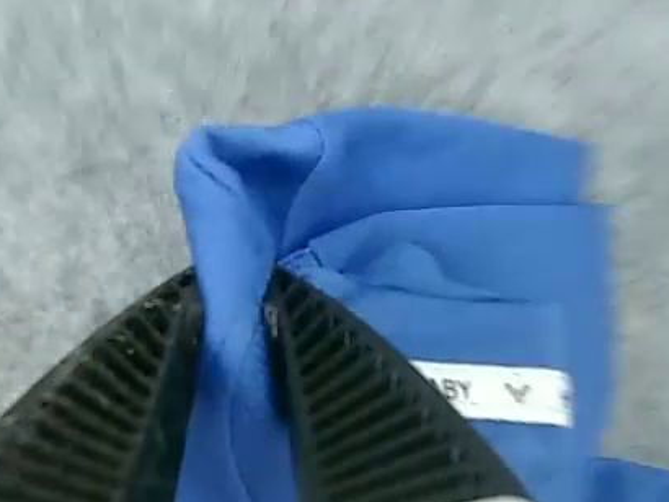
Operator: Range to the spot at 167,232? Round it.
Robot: 0.19 meters
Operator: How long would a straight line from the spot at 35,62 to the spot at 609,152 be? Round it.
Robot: 0.15 meters
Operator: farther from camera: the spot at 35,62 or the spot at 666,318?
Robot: The spot at 666,318
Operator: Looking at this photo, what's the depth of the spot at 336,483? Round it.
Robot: 0.09 meters
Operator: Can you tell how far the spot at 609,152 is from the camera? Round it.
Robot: 0.21 meters
